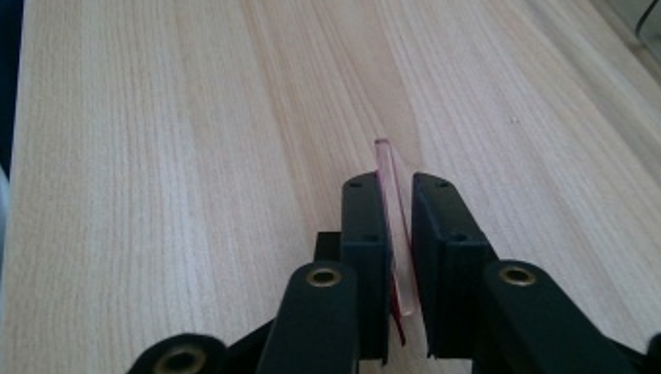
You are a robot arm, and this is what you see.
[request] Give me the range from the camera to the point at (465, 234).
1) 3.2 centimeters 2) 7.4 centimeters 3) 4.8 centimeters
[reply] 2) 7.4 centimeters
[request] Estimate depth: the point at (609, 215).
1) 25.5 centimeters 2) 2.7 centimeters 3) 5.7 centimeters 4) 12.1 centimeters
[reply] 4) 12.1 centimeters
[request] Compute the norm of the vector from the point at (648, 332) to the point at (92, 347).
1) 7.3 centimeters 2) 14.3 centimeters
[reply] 2) 14.3 centimeters
[request] Distance of the point at (108, 209) from the lens?
1) 5.2 centimeters 2) 3.2 centimeters 3) 8.2 centimeters 4) 13.1 centimeters
[reply] 4) 13.1 centimeters
